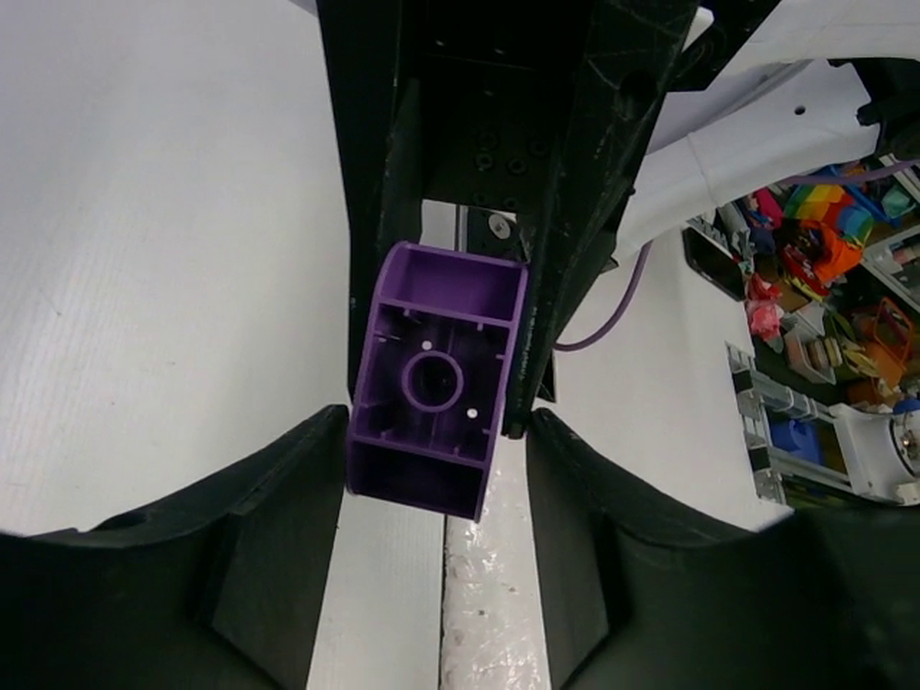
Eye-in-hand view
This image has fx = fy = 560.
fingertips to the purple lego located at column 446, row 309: 3 centimeters.
